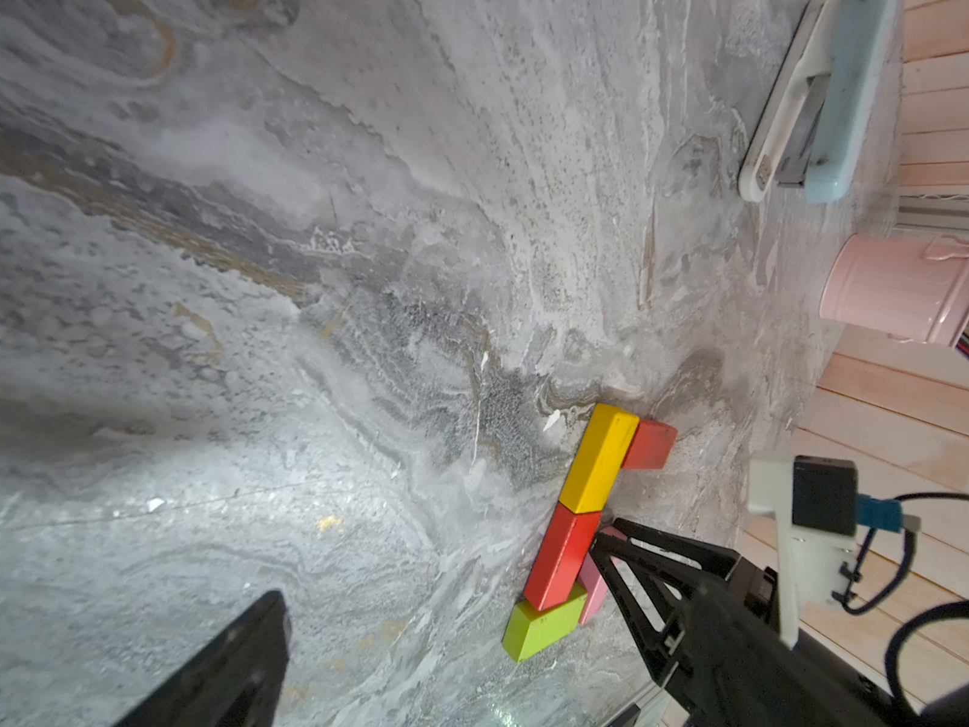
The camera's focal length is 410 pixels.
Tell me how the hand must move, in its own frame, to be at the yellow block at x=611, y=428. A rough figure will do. 7 cm to the right, 4 cm down, 12 cm forward
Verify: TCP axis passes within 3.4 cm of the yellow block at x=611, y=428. No
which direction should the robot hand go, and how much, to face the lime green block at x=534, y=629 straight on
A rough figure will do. 3 cm to the right, 15 cm down
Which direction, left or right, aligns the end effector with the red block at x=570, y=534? Right
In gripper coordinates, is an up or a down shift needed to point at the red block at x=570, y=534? Down
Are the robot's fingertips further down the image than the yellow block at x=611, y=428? Yes
